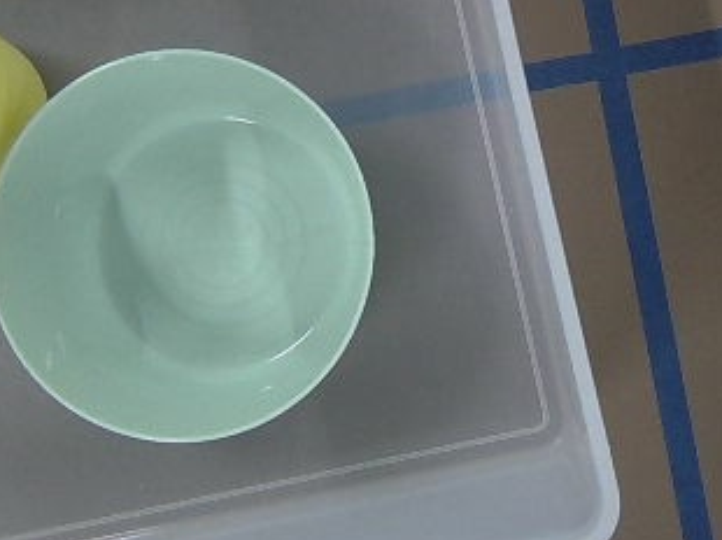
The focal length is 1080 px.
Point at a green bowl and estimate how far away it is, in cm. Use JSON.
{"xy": [178, 252], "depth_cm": 37.2}
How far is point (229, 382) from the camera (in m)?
0.36
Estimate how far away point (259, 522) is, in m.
0.37
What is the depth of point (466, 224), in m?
0.37
